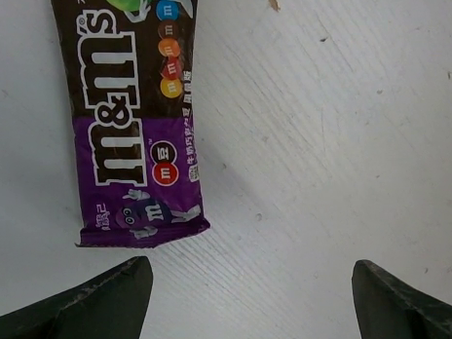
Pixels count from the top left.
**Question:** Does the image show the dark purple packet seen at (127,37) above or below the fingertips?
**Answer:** above

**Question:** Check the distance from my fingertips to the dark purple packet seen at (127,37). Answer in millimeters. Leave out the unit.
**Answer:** 105

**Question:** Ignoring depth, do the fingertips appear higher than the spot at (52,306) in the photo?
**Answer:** yes

